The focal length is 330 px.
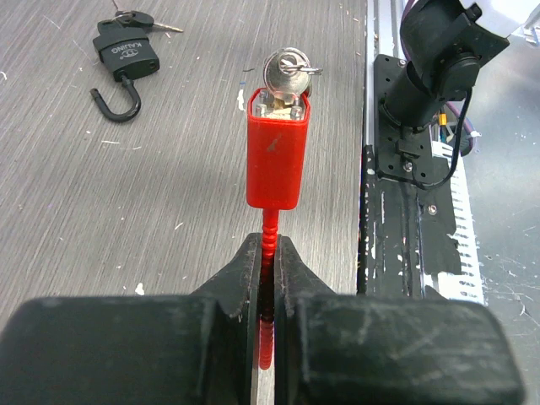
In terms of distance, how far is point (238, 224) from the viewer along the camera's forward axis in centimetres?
31.9

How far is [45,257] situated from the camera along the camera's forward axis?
27.4 centimetres

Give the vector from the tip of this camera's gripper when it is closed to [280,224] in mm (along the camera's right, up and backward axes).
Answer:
(12, -4, -178)

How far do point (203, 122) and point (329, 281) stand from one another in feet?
0.700

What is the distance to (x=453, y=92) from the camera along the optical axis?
32.2 cm

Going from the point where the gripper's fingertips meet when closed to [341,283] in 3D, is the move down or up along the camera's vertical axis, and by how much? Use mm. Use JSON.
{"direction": "down", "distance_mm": 59}

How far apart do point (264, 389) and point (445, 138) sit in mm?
368

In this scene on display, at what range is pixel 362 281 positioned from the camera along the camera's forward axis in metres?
0.320

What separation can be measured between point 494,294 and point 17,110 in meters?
0.517

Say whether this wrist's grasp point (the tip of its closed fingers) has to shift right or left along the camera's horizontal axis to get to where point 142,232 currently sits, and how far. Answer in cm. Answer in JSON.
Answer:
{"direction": "left", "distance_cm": 11.3}

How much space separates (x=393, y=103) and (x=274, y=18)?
8.43 inches

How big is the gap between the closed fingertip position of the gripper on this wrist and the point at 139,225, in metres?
0.191

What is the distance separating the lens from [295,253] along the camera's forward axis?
0.388 feet

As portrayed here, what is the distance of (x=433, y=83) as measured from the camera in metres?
0.323

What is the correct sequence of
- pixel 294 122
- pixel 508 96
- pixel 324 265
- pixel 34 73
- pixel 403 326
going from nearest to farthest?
pixel 403 326 → pixel 294 122 → pixel 324 265 → pixel 34 73 → pixel 508 96

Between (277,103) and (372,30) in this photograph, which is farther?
(372,30)

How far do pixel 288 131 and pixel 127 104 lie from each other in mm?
319

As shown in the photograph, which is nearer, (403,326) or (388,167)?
(403,326)

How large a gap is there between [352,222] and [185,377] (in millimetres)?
327

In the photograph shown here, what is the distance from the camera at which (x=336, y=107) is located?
0.412m

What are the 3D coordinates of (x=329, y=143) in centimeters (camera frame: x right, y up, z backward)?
(6.9, 7.0, -38.4)

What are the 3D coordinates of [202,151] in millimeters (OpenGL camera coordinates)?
(-71, 55, -347)

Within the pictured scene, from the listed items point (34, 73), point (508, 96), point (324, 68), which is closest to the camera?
point (34, 73)

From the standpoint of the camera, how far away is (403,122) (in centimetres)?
39.4

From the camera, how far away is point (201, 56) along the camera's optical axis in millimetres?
406

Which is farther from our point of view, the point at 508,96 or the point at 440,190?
the point at 508,96

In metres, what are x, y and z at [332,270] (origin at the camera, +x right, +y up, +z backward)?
(0.059, -0.064, -0.318)
